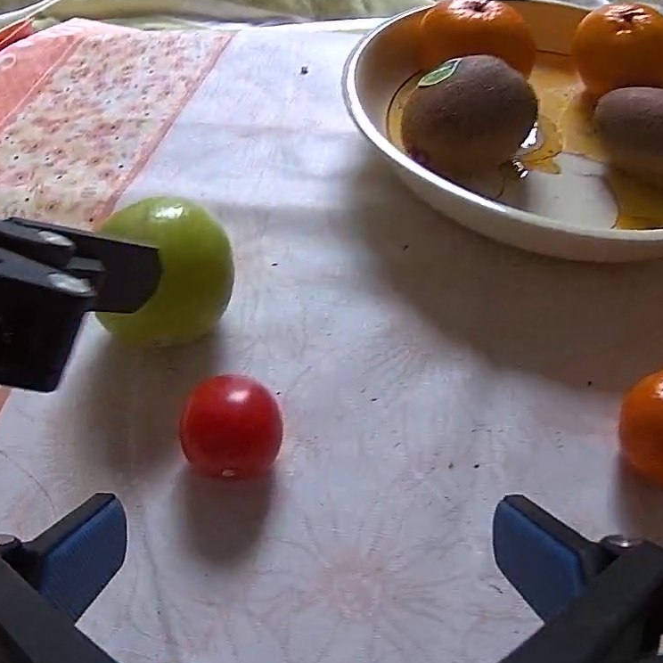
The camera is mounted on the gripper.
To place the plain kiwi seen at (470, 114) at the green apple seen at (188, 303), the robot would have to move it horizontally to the left in the image.
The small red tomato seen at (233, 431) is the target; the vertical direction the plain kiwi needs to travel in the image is down.
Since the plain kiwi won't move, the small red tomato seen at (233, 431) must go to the right in the image to meet it.
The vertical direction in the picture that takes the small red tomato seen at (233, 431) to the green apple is up.
